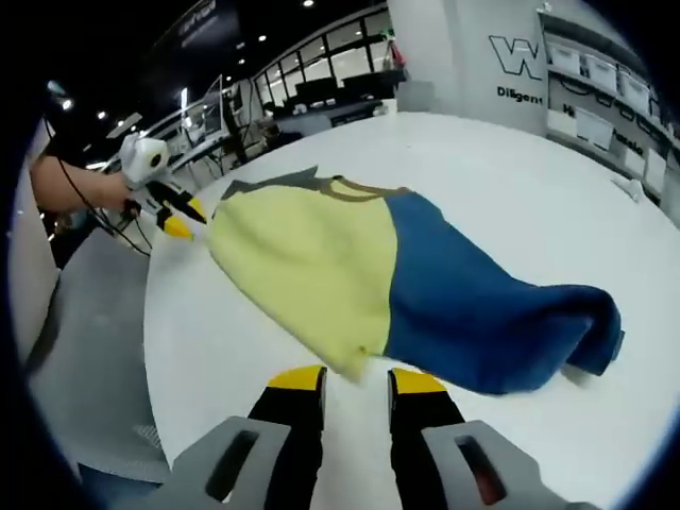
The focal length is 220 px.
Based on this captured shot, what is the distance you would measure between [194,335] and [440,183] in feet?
1.212

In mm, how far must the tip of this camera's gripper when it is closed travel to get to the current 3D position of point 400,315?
43

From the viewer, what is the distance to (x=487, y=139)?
1.536ft

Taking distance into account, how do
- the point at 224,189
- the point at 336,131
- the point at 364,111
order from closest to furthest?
the point at 224,189 → the point at 336,131 → the point at 364,111

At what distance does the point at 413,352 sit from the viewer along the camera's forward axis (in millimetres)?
141

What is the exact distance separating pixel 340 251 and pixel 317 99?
2980 millimetres

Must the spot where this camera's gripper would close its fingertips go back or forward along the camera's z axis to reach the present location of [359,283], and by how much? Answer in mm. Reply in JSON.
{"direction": "forward", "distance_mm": 61}

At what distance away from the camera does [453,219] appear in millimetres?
236

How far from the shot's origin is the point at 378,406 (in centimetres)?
12.0

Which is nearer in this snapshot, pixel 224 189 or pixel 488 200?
pixel 488 200

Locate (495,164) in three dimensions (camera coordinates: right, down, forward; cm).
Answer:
(27.8, -19.8, 34.0)

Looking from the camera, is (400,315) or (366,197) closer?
(400,315)

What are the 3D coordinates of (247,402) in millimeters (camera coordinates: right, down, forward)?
(-77, 100, 130)

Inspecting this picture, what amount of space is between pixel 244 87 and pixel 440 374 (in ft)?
22.948

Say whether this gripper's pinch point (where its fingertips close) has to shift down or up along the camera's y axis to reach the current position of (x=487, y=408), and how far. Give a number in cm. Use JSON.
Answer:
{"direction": "down", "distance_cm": 3.4}

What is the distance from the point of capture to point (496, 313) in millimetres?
135

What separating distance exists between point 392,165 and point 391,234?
0.733 ft

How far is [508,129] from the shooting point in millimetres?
595

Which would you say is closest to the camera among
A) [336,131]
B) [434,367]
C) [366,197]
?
[434,367]

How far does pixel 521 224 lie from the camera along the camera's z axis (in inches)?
8.28

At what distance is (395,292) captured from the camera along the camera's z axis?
0.170 m

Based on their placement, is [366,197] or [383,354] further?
[366,197]

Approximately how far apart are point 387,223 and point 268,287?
0.446ft

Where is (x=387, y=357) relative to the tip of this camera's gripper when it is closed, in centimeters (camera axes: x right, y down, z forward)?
(1.2, 0.7, 1.6)

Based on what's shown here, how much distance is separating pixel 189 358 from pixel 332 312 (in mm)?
150

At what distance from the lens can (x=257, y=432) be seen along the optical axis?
53 mm

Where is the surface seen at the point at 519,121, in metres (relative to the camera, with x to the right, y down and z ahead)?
(1.714, -1.488, 1.474)
